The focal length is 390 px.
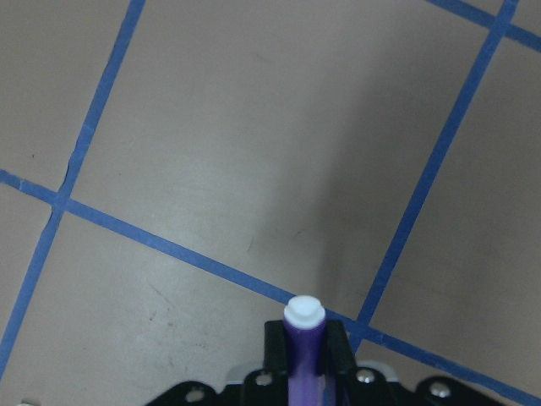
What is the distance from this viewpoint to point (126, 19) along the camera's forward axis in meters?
0.278

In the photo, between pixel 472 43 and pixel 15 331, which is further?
pixel 15 331

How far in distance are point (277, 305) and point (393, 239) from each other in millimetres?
99

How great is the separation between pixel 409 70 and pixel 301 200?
119 mm

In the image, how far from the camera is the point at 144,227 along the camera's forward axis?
0.291 m

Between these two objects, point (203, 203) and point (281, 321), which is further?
point (203, 203)

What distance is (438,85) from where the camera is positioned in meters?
0.278

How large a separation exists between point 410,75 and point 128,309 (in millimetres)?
269

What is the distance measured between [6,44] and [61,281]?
0.579 feet

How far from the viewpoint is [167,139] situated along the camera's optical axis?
0.934ft

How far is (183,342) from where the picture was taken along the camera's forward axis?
0.298 metres

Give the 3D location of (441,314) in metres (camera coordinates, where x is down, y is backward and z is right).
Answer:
(0.082, -0.294, 0.127)

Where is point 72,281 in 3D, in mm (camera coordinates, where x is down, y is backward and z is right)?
(58, -295, -151)

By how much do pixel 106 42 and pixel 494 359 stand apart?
370mm

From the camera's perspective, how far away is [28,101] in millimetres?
283

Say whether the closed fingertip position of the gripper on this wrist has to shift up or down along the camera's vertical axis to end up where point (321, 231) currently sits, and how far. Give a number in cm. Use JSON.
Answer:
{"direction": "up", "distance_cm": 3.8}

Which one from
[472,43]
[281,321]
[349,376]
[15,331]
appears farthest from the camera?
[15,331]

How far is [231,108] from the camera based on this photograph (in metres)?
0.282

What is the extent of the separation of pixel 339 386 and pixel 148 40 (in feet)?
0.854

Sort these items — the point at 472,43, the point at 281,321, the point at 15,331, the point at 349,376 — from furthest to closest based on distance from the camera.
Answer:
the point at 15,331 → the point at 472,43 → the point at 281,321 → the point at 349,376

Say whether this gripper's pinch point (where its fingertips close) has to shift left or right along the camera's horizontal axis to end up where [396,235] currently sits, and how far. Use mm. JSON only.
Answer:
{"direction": "right", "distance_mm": 78}

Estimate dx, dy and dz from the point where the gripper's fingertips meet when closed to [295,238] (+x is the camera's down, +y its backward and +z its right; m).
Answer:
(-0.032, -0.130, 0.004)

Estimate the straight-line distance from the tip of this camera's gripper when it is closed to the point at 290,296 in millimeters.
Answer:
134

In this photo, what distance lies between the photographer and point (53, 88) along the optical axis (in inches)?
11.12

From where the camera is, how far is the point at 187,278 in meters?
0.294

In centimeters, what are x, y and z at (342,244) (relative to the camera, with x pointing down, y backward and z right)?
(2.9, -29.0, 5.2)
